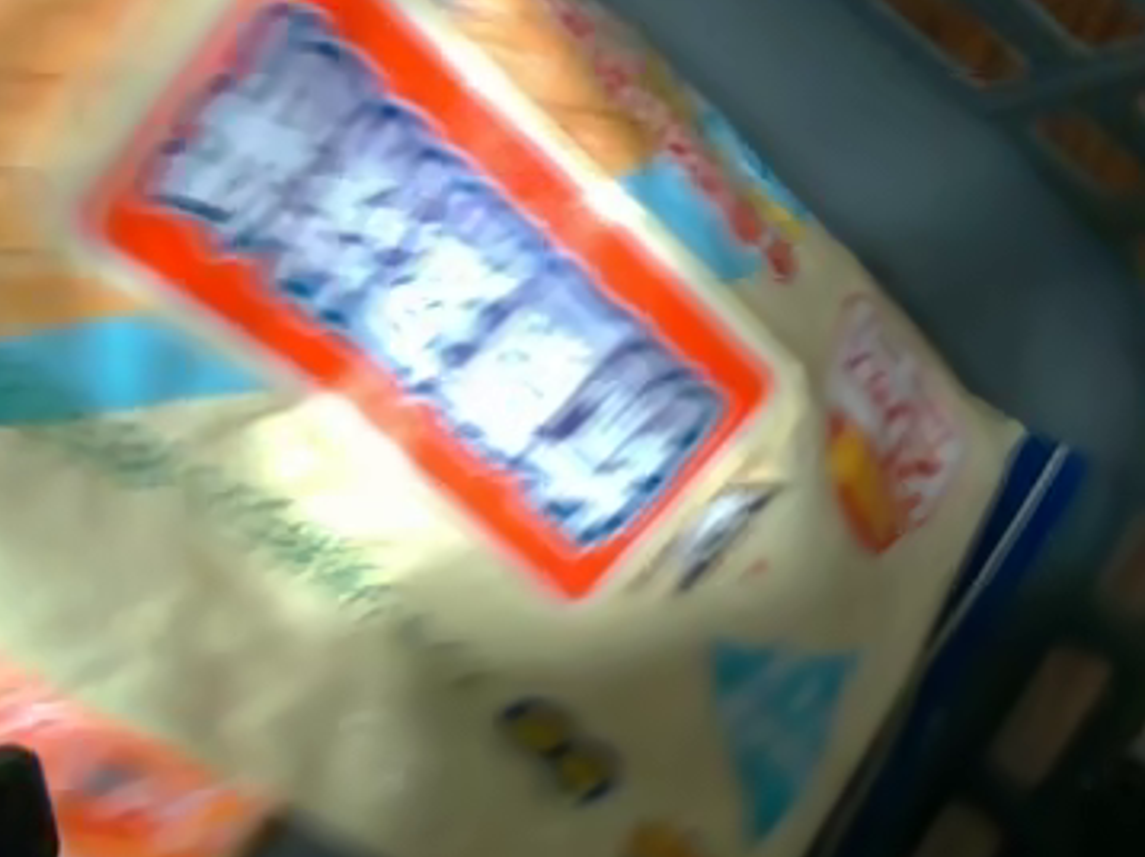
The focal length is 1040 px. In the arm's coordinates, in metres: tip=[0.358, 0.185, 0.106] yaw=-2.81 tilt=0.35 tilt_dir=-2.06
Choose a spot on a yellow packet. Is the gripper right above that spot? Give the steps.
Yellow packet: pixel (324, 446)
Spot straight below the gripper: (437, 585)
Offset right in the picture ≈ -0.016 m
Offset up in the picture ≈ 0.022 m
Picture right, in the arm's axes = (cos(yaw), sin(yaw)) = (cos(-2.81), sin(-2.81)) = (-0.946, -0.326)
Picture up, in the arm's axes = (-sin(yaw), cos(yaw)) = (0.326, -0.946)
Move = offset right · picture right + offset up · picture up = -0.016 · (-0.946, -0.326) + 0.022 · (0.326, -0.946) = (0.022, -0.016) m
Target = tip + move = (0.358, 0.185) + (0.022, -0.016) = (0.380, 0.169) m
Length of the move = √(0.022² + (-0.016)²) = 0.027 m
Lined up (within 0.02 m)? 0.027 ≥ 0.02, so no
